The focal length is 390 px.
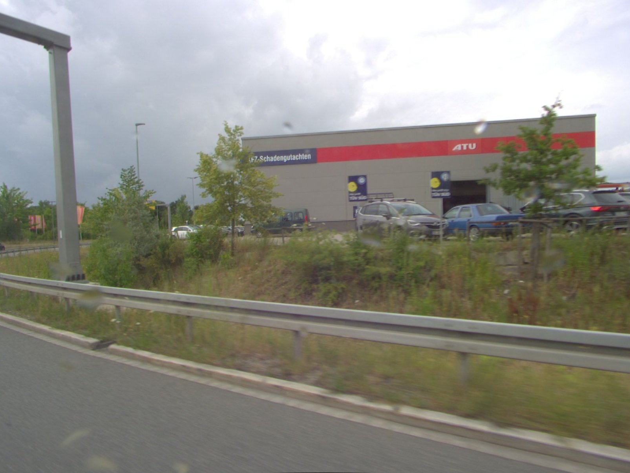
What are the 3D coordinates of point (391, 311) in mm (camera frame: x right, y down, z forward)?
(1950, 1822, 9734)

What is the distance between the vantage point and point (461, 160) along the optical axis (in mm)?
26546

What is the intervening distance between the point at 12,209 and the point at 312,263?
7964 cm

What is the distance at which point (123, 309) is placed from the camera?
7149 millimetres

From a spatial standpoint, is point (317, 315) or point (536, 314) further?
point (317, 315)

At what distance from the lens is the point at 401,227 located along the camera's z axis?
13.7 meters

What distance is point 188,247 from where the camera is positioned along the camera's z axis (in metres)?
17.5

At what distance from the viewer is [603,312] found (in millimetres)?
9349

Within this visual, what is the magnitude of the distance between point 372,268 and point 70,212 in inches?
341

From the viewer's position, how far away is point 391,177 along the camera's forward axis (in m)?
27.2

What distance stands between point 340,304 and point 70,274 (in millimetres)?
7652

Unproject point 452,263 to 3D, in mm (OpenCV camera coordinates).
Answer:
(3962, 761, 11035)

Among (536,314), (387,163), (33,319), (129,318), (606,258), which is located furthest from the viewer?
(387,163)

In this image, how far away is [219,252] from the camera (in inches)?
688

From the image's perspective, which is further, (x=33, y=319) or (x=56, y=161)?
(x=56, y=161)

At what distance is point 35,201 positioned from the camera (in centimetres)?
7303

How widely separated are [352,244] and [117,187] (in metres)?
16.0

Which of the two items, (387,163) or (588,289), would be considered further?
(387,163)

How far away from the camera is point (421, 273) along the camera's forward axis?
10762mm

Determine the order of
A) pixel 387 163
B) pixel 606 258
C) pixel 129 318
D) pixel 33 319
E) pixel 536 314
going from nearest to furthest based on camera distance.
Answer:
pixel 129 318, pixel 33 319, pixel 536 314, pixel 606 258, pixel 387 163

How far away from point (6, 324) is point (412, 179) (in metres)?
23.9

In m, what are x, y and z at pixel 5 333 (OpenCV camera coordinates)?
(-5.54, 1.67, 6.99)

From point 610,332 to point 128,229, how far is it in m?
17.9
